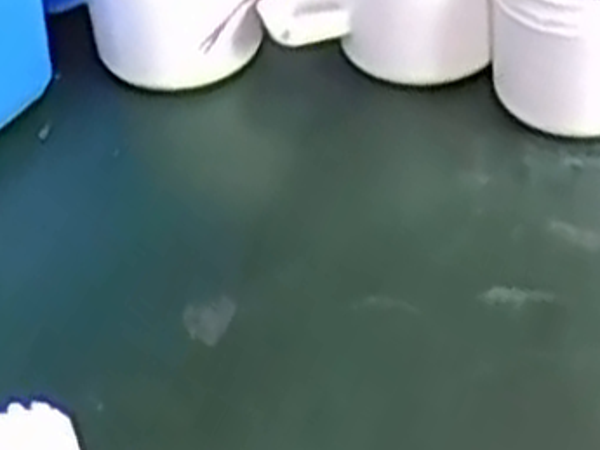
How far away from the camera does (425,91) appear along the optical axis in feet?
1.484

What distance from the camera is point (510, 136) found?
1.436 feet

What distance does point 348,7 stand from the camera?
0.444m

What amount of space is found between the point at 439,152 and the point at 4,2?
145mm

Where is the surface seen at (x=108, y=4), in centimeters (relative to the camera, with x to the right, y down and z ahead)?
(-6.3, -7.3, 45.0)

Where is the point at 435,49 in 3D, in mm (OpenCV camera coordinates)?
(44, -58, 443)

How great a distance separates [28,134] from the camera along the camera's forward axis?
459 millimetres

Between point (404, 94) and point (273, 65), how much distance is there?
45 mm

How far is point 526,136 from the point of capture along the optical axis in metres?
0.436

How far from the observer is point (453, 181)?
1.403 feet

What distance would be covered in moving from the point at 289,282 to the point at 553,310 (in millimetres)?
79

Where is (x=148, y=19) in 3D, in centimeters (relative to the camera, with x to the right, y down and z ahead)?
(-5.0, -6.7, 44.9)

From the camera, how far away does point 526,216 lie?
408 millimetres

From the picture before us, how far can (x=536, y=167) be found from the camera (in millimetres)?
425

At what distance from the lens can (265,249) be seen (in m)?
0.405

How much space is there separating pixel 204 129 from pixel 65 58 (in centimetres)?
5.8
